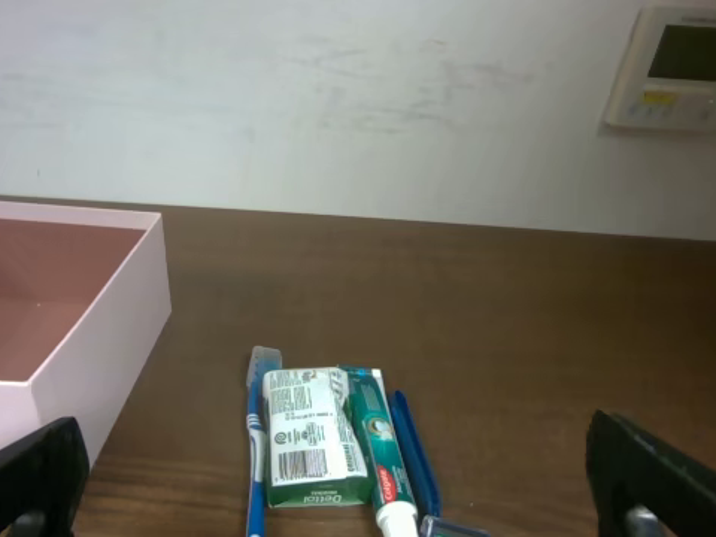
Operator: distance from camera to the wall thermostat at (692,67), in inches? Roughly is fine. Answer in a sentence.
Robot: In this image, the depth of the wall thermostat at (692,67) is roughly 22 inches.
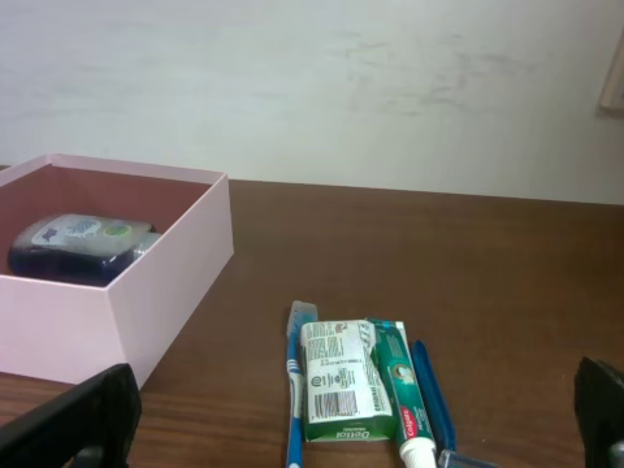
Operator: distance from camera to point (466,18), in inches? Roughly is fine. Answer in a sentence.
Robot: In this image, the depth of point (466,18) is roughly 20 inches.
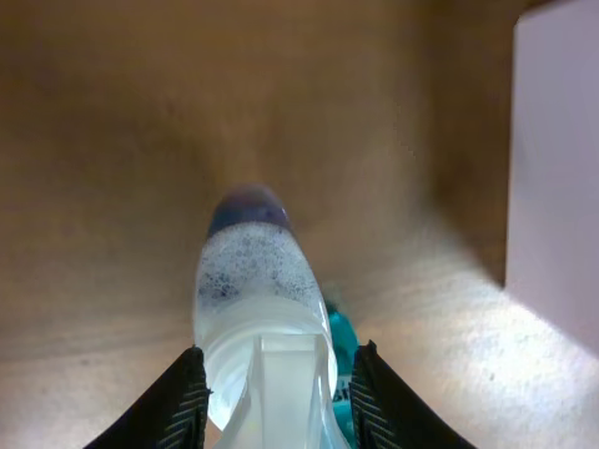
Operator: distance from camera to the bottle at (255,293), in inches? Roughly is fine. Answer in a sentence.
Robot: In this image, the depth of the bottle at (255,293) is roughly 6 inches.
